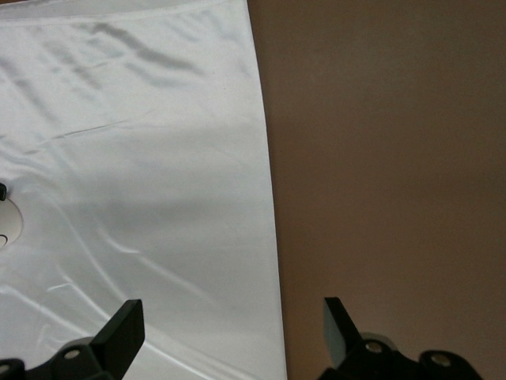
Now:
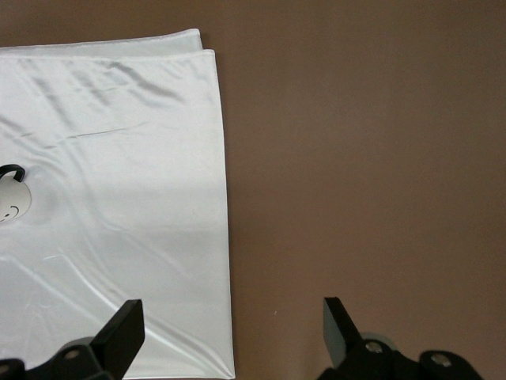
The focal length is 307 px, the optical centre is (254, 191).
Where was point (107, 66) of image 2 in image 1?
[91, 30]
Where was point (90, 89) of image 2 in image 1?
[72, 66]
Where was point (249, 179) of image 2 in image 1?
[303, 179]
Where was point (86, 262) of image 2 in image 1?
[100, 291]
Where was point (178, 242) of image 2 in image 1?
[212, 264]
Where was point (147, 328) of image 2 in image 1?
[181, 362]
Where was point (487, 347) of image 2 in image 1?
out of view
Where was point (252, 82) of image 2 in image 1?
[303, 38]
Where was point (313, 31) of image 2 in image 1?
out of view
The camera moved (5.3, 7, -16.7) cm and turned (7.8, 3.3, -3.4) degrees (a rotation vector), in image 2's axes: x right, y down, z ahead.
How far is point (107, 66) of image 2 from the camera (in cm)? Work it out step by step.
Same point in image 1: (91, 30)
Lens distortion: small
Without the rotation = (91, 30) rotated by (-7.8, -3.3, 3.4) degrees = (87, 67)
Shift in x = 87 - 107 = -20 px
Pixels from centre = 87 - 254 = -167 px
Depth = (focal length · move right - pixels from centre · move ahead) / shift = (307 · 5.3 - (-167) · (-16.7)) / (-20) = (1627.1 - 2788.9) / (-20) = -1161.8 / (-20) = 58.1 cm
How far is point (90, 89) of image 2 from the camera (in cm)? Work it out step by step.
Same point in image 1: (72, 66)
Lens distortion: small
Without the rotation = (72, 66) rotated by (-7.8, -3.3, 3.4) degrees = (63, 98)
Shift in x = 63 - 90 = -27 px
Pixels from centre = 63 - 254 = -191 px
Depth = (focal length · move right - pixels from centre · move ahead) / shift = (307 · 5.3 - (-191) · (-16.7)) / (-27) = (1627.1 - 3189.7) / (-27) = -1562.6 / (-27) = 57.9 cm
